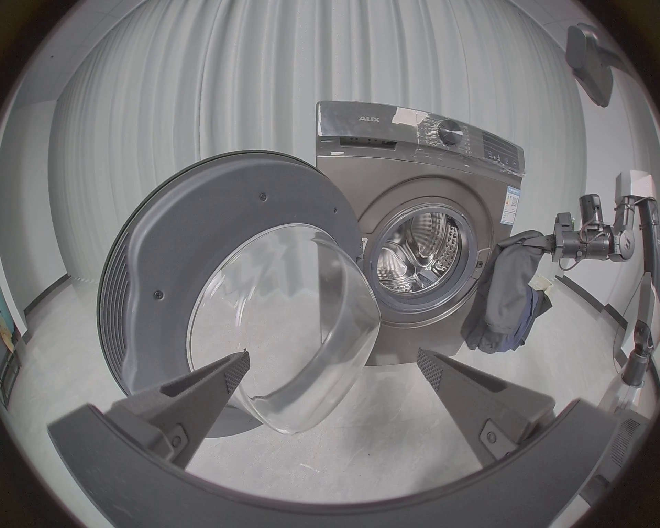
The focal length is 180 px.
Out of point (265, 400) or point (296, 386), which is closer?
point (265, 400)

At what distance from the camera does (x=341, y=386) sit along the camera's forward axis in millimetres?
276

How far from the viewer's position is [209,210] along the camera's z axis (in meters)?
0.13

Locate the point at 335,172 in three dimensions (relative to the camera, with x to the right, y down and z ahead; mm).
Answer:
(12, -195, 354)

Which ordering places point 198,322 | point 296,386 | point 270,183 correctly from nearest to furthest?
point 198,322, point 270,183, point 296,386

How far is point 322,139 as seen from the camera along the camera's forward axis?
0.32 meters

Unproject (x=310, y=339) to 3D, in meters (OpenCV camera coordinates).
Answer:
(-0.036, 0.144, 0.323)

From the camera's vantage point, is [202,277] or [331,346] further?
[331,346]

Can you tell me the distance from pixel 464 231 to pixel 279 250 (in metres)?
0.47

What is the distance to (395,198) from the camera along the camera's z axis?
1.261 feet

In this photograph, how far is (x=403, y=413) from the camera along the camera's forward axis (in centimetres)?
46.6

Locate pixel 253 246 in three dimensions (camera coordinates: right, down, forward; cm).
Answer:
(-7.8, -1.8, 17.3)

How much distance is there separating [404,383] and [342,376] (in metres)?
0.46

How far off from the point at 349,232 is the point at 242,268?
0.20m

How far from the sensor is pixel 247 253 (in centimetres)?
17.0

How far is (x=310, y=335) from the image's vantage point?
318 millimetres

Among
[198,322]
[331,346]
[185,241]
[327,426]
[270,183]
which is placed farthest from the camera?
[327,426]

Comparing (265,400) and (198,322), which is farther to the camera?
(265,400)

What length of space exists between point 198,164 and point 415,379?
84.0 cm

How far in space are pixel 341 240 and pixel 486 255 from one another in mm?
473

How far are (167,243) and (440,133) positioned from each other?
1.593 ft

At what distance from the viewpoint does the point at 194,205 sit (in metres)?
0.11

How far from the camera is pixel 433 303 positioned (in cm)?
50.4
